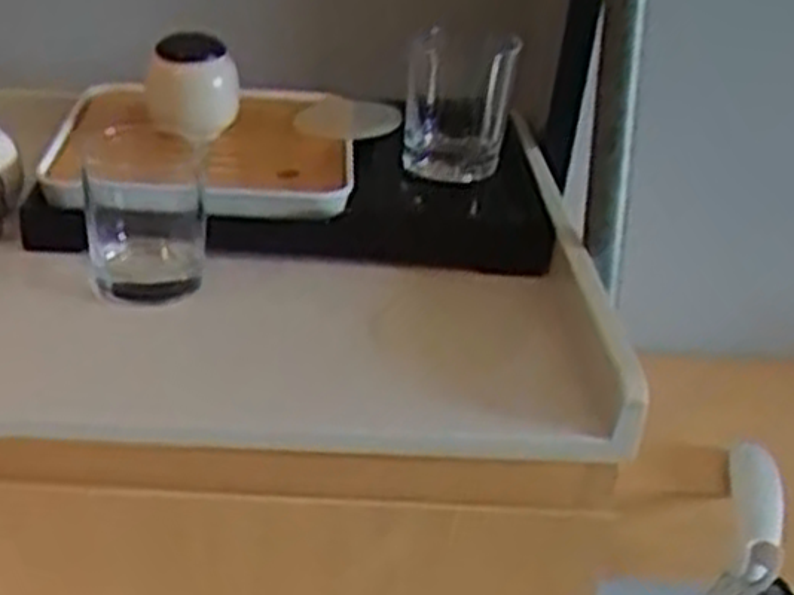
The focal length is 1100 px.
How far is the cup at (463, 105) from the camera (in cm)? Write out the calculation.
Edges: (460, 33), (460, 185)
True span ≈ 10.4 cm
Apparent span = 185 − 33 = 152 px
Depth = focal length × true span / apparent span = 1100 × 10.4 / 152 = 75.3 cm
